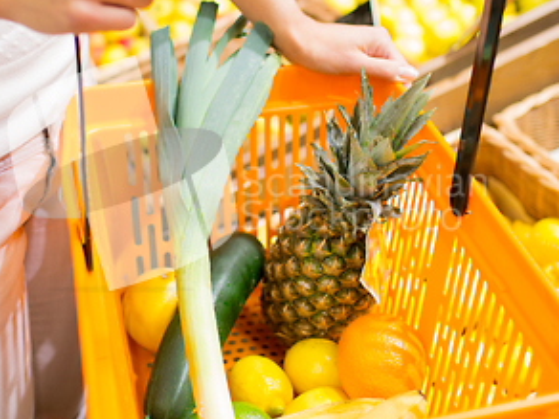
How wide is the orange fruit near (380, 356) from the gripper's point of view?
3.0 inches
how far apart the leek near (200, 190) and the orange fruit near (380, 356)
8.2 inches
The orange fruit near (380, 356) — depth?
33.7 inches
